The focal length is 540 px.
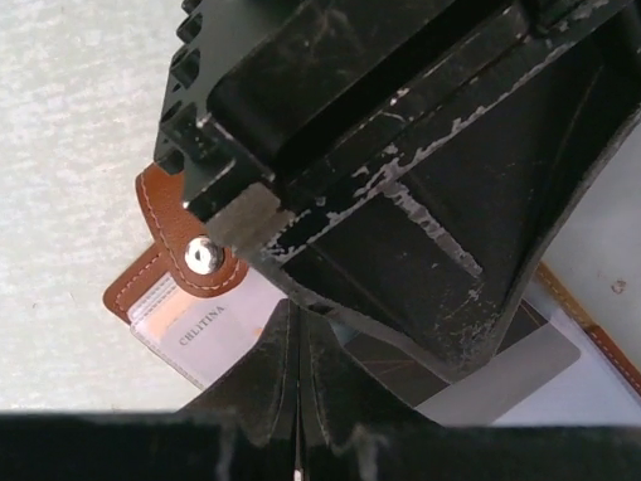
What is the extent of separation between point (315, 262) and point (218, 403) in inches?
1.11

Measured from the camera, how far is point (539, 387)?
0.511 feet

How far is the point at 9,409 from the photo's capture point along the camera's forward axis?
18.1 cm

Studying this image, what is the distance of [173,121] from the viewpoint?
6.5 cm

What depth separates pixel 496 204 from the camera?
10.0 centimetres

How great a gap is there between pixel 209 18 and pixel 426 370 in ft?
0.35

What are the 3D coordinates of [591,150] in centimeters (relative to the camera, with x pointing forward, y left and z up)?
(9.2, -4.5, 1.5)

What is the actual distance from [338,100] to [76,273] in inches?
4.89

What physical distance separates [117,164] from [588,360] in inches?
5.62

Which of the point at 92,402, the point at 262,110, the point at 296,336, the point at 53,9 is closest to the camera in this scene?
the point at 262,110

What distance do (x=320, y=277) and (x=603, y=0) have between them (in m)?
0.06

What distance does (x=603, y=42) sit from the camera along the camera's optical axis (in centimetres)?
8.3

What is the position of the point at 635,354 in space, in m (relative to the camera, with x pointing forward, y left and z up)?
(0.164, -0.094, -0.034)

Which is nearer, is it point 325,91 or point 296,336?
point 325,91

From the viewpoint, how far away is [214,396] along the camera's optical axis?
82 millimetres

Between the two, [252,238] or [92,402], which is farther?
[92,402]

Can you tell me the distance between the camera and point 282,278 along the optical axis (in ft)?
0.28

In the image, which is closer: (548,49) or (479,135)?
(548,49)

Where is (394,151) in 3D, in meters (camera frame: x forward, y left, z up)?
(0.072, -0.010, 0.012)

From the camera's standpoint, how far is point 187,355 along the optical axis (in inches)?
6.23

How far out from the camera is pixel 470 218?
0.329 feet

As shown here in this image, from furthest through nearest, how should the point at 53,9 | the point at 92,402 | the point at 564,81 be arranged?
1. the point at 92,402
2. the point at 53,9
3. the point at 564,81

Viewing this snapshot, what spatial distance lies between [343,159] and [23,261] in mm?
130
